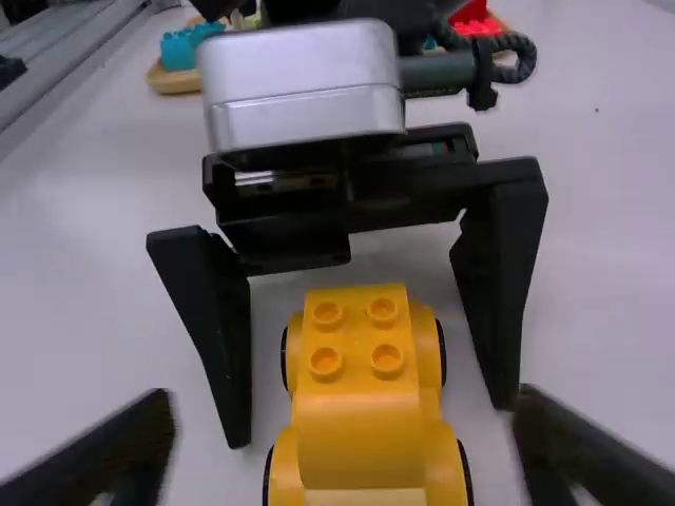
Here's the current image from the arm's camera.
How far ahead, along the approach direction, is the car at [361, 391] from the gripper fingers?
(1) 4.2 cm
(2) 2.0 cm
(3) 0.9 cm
3

